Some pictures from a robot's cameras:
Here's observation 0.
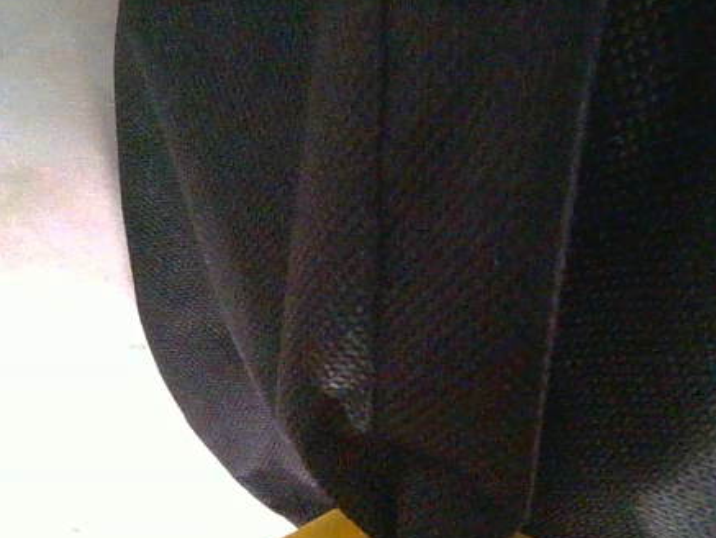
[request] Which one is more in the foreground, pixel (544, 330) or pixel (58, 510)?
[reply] Pixel (544, 330)
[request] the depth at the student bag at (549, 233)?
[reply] 6.4 centimeters
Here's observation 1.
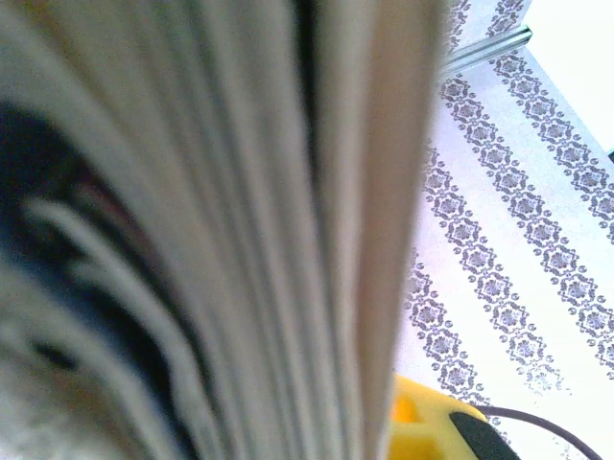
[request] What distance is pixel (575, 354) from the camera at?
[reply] 49.0 centimeters
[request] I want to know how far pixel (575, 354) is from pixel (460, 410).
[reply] 55.7 centimeters
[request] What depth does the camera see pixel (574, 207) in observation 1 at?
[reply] 49.7 centimeters
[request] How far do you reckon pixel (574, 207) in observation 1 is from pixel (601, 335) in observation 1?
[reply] 17.1 centimeters
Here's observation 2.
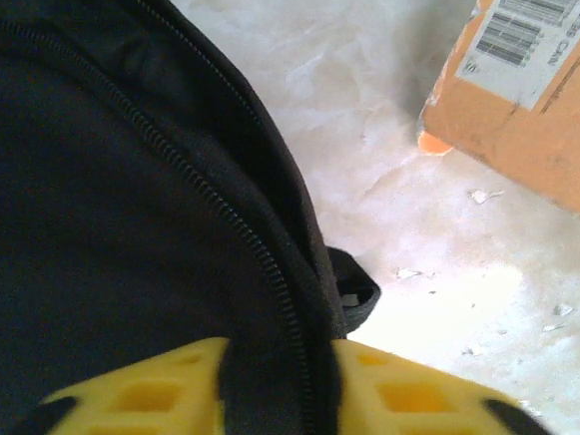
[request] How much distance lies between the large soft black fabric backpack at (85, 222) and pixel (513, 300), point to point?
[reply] 19.7 centimeters
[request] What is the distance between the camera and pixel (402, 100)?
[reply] 18.5 centimeters
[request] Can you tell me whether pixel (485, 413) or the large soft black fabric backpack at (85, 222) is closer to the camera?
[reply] Pixel (485, 413)
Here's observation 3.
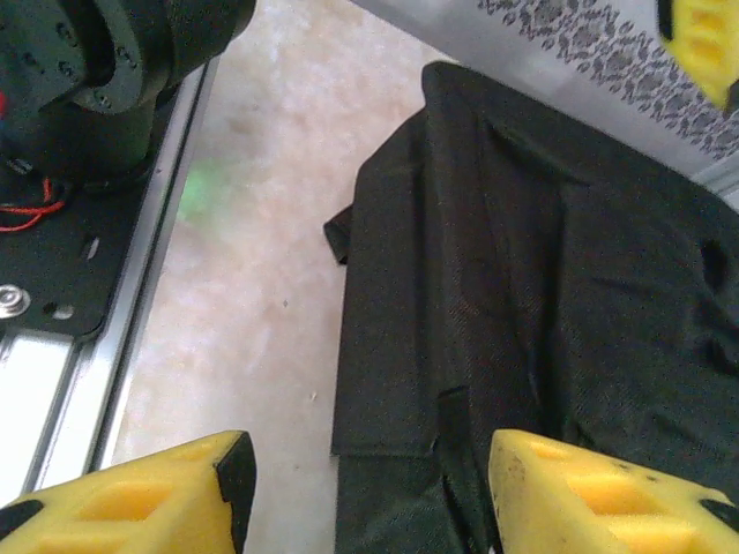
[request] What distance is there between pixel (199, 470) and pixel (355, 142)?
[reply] 30.4 centimeters
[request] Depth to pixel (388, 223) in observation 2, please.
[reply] 19.2 centimeters
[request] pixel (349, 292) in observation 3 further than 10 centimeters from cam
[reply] Yes
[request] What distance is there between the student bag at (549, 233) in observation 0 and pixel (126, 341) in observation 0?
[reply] 11.3 centimeters
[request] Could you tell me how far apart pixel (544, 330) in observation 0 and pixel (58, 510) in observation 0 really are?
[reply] 13.8 centimeters
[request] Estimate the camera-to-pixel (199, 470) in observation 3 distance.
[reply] 7.3 centimeters
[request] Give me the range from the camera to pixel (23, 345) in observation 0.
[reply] 14.0 centimeters
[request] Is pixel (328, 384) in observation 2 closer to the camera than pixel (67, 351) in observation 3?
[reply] Yes
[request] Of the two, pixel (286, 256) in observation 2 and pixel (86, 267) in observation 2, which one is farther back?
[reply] Pixel (86, 267) in observation 2
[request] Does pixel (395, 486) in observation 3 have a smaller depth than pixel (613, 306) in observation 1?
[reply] Yes
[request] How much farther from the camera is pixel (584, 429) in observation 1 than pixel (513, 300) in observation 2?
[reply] 27.6 centimeters
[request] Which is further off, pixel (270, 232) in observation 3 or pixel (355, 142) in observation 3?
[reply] Pixel (355, 142) in observation 3
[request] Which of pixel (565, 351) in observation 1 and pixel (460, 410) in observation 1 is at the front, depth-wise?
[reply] Pixel (460, 410) in observation 1
